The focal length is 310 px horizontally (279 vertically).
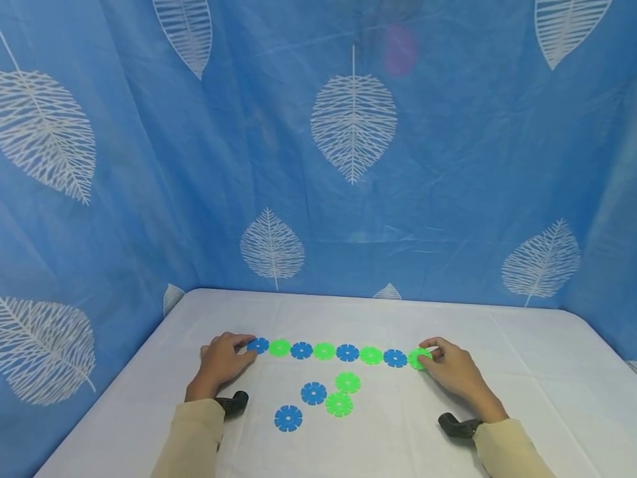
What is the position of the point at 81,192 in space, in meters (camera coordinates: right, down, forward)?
(-0.405, -0.089, 0.511)

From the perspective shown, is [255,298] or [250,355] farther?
[255,298]

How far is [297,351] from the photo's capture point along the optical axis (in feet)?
2.19

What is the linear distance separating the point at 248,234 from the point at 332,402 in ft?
1.44

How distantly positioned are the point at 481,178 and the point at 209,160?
22.34 inches

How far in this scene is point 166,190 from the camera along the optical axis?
2.256 ft

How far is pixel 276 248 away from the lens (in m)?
0.78

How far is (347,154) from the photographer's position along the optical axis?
0.65m

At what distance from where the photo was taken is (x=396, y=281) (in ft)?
2.64

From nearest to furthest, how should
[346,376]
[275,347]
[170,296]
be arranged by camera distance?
[346,376], [275,347], [170,296]

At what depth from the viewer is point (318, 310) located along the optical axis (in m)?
0.80

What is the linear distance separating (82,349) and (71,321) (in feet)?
0.21

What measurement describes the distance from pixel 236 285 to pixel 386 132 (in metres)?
0.57

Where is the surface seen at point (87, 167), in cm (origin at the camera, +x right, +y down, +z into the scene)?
(-40.6, -13.9, 52.8)

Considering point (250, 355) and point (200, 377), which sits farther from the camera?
point (250, 355)

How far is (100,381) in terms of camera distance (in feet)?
1.86

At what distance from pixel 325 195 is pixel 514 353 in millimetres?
529

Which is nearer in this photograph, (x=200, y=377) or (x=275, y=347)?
(x=200, y=377)

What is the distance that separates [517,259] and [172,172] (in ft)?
2.62

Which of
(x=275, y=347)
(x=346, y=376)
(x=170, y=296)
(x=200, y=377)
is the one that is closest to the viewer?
(x=200, y=377)

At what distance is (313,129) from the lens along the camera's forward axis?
0.62m

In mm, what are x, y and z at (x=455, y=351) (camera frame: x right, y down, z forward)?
(248, 227, 579)

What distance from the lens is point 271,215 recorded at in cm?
72.9
